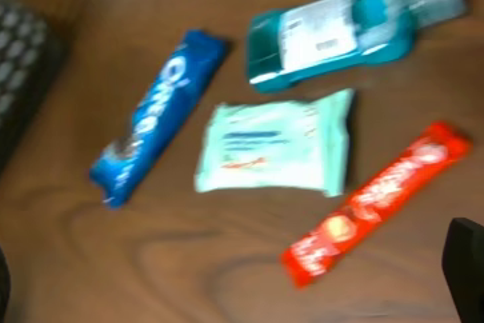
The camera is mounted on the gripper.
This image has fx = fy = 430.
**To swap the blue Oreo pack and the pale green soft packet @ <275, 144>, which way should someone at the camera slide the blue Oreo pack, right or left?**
Right

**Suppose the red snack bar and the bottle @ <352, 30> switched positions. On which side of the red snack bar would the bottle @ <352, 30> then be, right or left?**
Right

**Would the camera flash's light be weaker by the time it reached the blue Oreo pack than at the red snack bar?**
Yes

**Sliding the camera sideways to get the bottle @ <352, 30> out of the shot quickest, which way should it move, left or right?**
Left

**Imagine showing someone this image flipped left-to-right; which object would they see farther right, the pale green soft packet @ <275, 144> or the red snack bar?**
The pale green soft packet

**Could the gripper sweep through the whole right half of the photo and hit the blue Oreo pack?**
No

